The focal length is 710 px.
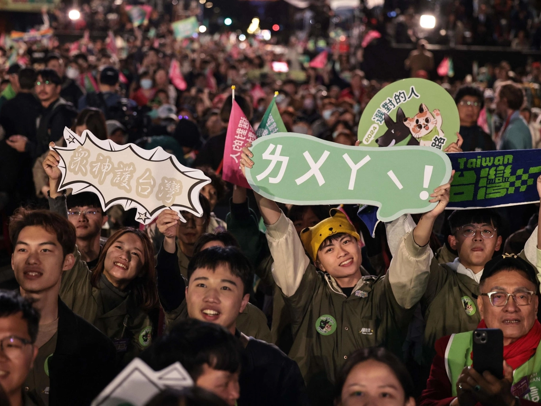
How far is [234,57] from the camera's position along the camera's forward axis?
21.9m

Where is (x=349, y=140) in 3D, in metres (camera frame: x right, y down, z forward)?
(0.73, -0.58, 6.61)

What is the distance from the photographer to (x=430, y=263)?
3200mm

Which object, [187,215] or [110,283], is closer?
[110,283]

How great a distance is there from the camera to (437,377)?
2.90 meters

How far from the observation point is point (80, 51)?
1461 cm

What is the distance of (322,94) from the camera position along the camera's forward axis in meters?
13.3

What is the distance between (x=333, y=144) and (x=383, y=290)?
73 cm

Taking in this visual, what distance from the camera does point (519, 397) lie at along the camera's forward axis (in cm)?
280

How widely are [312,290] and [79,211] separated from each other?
1.56m

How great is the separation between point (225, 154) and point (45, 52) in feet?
37.2

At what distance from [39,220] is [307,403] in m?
1.39

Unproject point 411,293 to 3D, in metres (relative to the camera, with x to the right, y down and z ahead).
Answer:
(0.63, 0.41, 3.19)

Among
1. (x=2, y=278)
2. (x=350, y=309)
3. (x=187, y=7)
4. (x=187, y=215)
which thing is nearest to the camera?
(x=350, y=309)

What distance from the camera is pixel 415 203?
3.09 m

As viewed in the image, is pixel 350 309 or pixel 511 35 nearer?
pixel 350 309

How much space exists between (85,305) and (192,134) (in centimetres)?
384

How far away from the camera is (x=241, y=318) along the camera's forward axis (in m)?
3.45

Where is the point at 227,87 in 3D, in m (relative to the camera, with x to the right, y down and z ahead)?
(-0.85, -2.29, 14.10)

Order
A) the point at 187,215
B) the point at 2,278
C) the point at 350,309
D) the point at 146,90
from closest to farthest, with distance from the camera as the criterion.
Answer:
1. the point at 350,309
2. the point at 187,215
3. the point at 2,278
4. the point at 146,90

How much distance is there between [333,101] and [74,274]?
830 centimetres

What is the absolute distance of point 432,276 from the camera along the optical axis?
3532 mm
